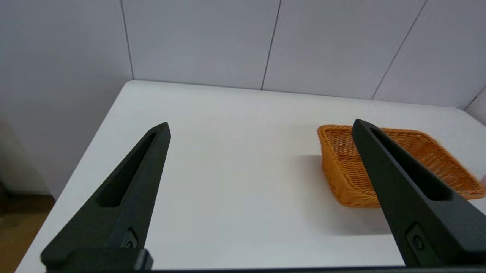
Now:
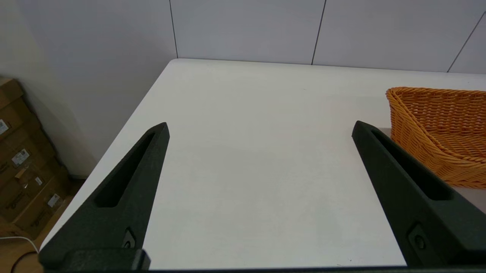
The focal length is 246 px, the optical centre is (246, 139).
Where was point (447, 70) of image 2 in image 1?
[371, 98]
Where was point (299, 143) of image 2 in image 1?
[245, 173]
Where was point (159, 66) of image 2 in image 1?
[113, 86]
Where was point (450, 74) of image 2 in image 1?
[373, 101]
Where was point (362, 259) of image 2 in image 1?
out of view
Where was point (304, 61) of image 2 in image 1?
[254, 86]
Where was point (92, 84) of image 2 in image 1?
[37, 100]
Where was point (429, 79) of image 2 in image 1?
[358, 106]
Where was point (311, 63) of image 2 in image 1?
[261, 88]
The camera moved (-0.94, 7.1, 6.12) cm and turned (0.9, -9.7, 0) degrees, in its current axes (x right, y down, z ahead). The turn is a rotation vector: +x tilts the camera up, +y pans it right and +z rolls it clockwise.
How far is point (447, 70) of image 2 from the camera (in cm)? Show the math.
In image 1: (371, 98)
Lens distortion: small
Corrected for the turn = (371, 98) rotated by (-0.9, 9.7, 0) degrees = (428, 98)
Parallax in y = 98 − 70 = 28 px
Pixels from centre = 98 − 139 = -41 px
Depth = (focal length × move down − pixels from centre × move ahead) / parallax = (246 × 7.1 − (-41) × 6.12) / 28 = (1746.6 − (-250.92)) / 28 = 1997.52 / 28 = 71.3 cm
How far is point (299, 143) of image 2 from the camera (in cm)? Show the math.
In image 1: (245, 173)
Lens distortion: small
Corrected for the turn = (245, 173) rotated by (-0.9, 9.7, 0) degrees = (287, 177)
Parallax in y = 177 − 143 = 34 px
Pixels from centre = 177 − 139 = 38 px
Depth = (focal length × move down − pixels from centre × move ahead) / parallax = (246 × 7.1 − 38 × 6.12) / 34 = (1746.6 − 232.56) / 34 = 1514.04 / 34 = 44.5 cm
